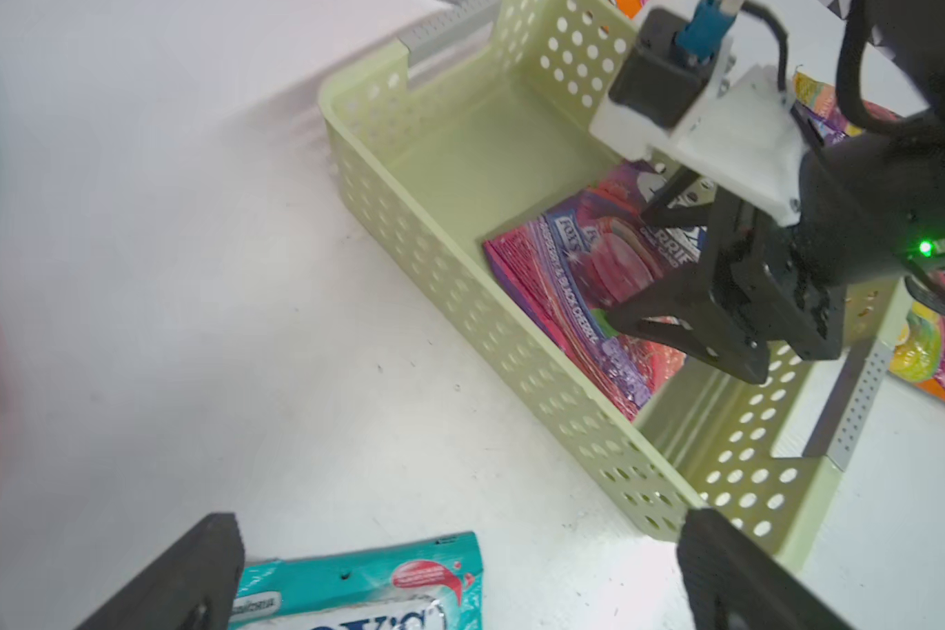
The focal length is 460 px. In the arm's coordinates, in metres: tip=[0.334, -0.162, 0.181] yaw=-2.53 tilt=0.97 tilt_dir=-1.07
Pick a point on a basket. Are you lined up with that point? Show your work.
Basket: at (461, 114)
Where the gripper would land if lowered vertically: (380, 518)
Error right in the picture ≈ 0.052 m
Error up in the picture ≈ 0.262 m
Picture right, in the arm's axes = (cos(yaw), sin(yaw)) = (cos(-2.53), sin(-2.53)) = (-0.819, -0.574)
Picture up, in the arm's axes = (-sin(yaw), cos(yaw)) = (0.574, -0.819)
Move = error right · picture right + error up · picture up = 0.052 · (-0.819, -0.574) + 0.262 · (0.574, -0.819) = (0.108, -0.244) m
Target = tip + move = (0.334, -0.162) + (0.108, -0.244) = (0.442, -0.406) m
Distance to move = √(0.108² + (-0.244)²) = 0.267 m
Lined up (within 0.02 m)? 0.267 ≥ 0.02, so no
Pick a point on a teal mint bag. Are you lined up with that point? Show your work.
Teal mint bag: at (401, 593)
Where the gripper would land if lowered vertically: (380, 518)
Error right in the picture ≈ 0.012 m
Error up in the picture ≈ -0.030 m
Picture right, in the arm's axes = (cos(yaw), sin(yaw)) = (cos(-2.53), sin(-2.53)) = (-0.819, -0.574)
Picture up, in the arm's axes = (-sin(yaw), cos(yaw)) = (0.574, -0.819)
Move = error right · picture right + error up · picture up = 0.012 · (-0.819, -0.574) + (-0.030) · (0.574, -0.819) = (-0.027, 0.018) m
Target = tip + move = (0.334, -0.162) + (-0.027, 0.018) = (0.307, -0.144) m
Distance to move = √((-0.027)² + 0.018²) = 0.032 m
Lined up (within 0.02 m)? 0.032 ≥ 0.02, so no
